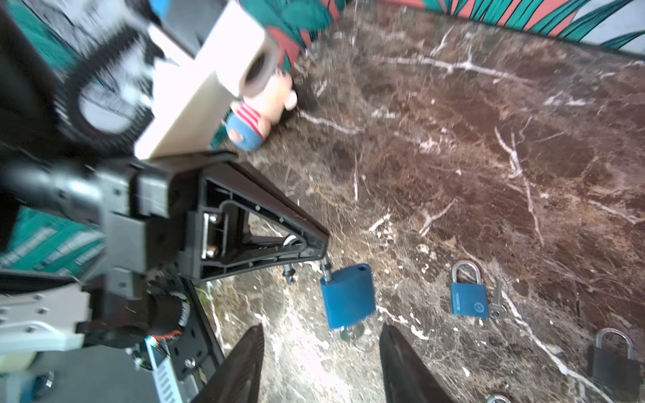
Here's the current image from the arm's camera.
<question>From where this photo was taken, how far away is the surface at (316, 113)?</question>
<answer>0.483 meters</answer>
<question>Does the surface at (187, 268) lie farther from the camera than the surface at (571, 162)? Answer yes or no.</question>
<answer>No</answer>
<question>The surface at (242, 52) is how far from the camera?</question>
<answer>0.109 meters</answer>
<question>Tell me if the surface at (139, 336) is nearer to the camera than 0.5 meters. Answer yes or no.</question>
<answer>Yes</answer>
